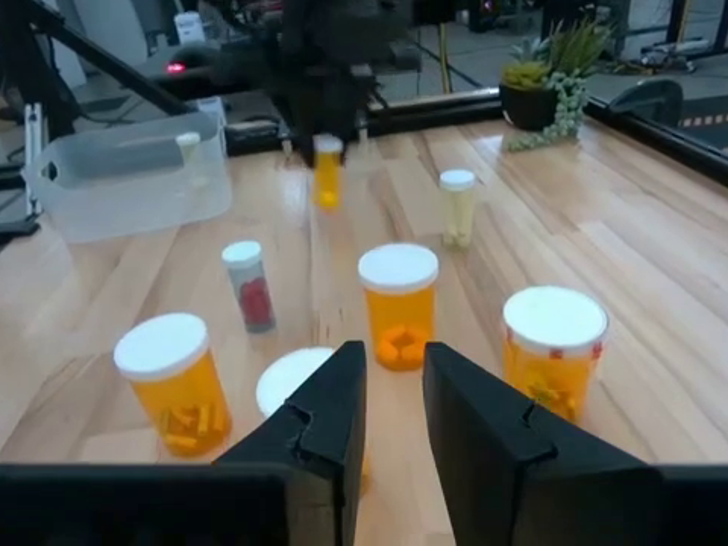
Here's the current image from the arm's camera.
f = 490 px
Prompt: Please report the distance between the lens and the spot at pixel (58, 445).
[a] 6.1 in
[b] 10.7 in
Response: [b]

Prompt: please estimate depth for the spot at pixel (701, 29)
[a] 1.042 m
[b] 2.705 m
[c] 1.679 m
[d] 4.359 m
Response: [d]

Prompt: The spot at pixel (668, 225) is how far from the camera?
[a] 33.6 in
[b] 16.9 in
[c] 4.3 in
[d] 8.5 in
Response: [b]

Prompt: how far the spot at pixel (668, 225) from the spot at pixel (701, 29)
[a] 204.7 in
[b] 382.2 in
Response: [a]

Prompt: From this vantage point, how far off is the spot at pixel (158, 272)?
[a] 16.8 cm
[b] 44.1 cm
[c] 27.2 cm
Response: [b]

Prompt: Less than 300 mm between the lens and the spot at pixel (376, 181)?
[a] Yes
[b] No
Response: [b]

